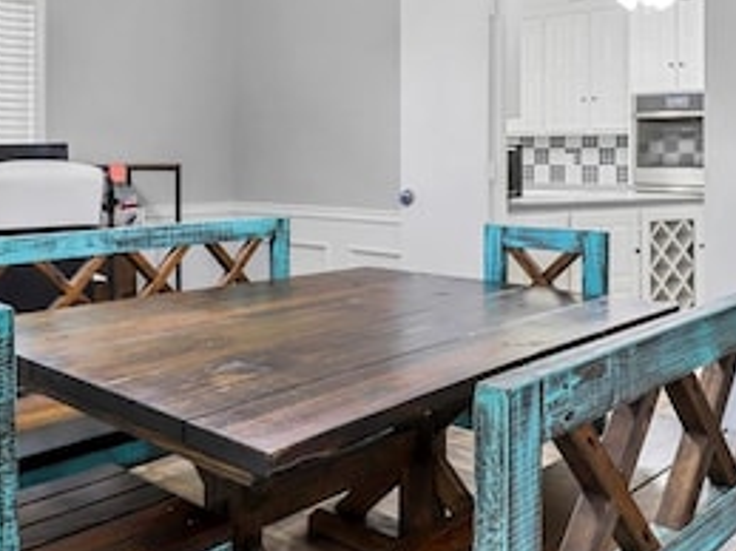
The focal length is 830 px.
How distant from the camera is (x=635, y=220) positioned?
17.0 ft

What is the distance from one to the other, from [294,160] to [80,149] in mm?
1212

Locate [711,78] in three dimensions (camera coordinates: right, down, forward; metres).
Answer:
(1.28, -0.76, 3.23)

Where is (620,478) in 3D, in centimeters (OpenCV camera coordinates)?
(30, 24, 111)

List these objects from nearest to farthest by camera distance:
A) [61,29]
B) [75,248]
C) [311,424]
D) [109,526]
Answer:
[311,424] < [109,526] < [75,248] < [61,29]

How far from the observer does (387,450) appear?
2.29 m

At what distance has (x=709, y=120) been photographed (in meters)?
3.24

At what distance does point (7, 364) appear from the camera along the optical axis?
1.28 m

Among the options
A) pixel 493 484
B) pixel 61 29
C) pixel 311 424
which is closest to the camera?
pixel 493 484

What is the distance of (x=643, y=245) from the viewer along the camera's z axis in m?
5.24

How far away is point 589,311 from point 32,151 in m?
2.55

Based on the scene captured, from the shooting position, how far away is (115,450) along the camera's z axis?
1958 millimetres

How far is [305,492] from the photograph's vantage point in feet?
6.90

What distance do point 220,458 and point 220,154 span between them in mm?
3858

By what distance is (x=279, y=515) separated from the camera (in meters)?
2.04

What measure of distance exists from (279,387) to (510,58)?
2.92 m

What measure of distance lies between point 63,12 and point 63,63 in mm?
266

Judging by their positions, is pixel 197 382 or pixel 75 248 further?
pixel 75 248

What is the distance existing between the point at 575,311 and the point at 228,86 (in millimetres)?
3259

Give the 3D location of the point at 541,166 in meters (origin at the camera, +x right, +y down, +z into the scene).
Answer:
(1.37, -0.92, 6.88)

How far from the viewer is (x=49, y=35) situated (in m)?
3.97

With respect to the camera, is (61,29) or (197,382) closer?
(197,382)

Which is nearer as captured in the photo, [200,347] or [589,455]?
[589,455]
